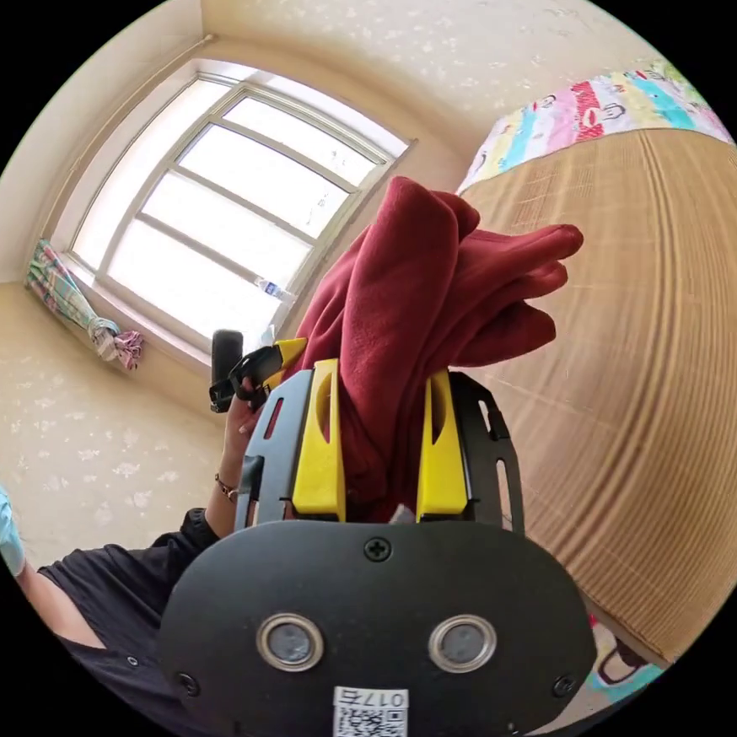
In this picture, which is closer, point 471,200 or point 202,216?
point 471,200

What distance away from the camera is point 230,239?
1417 millimetres

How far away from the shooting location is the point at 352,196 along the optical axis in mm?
1496

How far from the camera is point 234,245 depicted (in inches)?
56.57

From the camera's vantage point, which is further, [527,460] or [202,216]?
[202,216]

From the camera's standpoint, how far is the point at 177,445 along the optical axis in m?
1.170

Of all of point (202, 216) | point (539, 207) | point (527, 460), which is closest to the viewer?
point (527, 460)

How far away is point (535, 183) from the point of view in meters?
0.508

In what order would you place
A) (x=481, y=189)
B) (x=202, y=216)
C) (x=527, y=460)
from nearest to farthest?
(x=527, y=460) → (x=481, y=189) → (x=202, y=216)

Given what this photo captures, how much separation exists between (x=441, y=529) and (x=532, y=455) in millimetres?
351

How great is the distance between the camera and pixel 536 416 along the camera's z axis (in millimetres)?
317

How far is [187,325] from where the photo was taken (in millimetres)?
1475

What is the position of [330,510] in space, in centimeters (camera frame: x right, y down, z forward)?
(-1.1, 4.1, 6.1)

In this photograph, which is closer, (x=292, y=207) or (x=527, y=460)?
(x=527, y=460)

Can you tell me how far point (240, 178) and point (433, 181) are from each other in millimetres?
1459

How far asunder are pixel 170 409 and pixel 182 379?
0.771 feet

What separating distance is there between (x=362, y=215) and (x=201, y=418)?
73.76 inches

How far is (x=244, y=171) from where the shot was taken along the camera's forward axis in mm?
1286

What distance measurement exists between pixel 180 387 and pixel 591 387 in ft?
6.957

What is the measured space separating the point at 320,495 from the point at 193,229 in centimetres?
209.9

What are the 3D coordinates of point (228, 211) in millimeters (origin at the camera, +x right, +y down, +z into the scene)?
(-1044, -1146, 1346)

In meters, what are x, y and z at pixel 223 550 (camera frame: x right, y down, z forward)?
(-0.037, 0.045, 0.043)

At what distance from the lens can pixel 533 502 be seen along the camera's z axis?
10.16 inches
